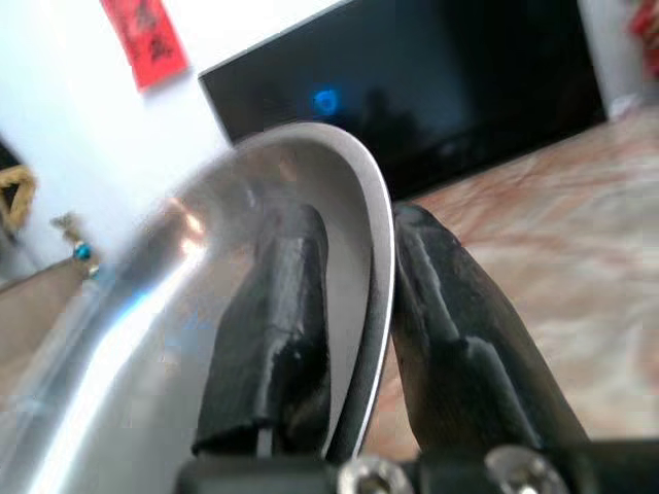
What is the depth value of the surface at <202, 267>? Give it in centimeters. 21 cm from the camera.
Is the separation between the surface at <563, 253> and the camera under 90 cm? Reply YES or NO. YES
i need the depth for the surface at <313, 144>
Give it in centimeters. About 14 cm.
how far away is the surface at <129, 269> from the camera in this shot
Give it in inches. It's 8 in away.
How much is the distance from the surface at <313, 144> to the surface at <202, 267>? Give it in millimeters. Somewhere around 98 mm.
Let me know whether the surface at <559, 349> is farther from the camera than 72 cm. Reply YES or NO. NO
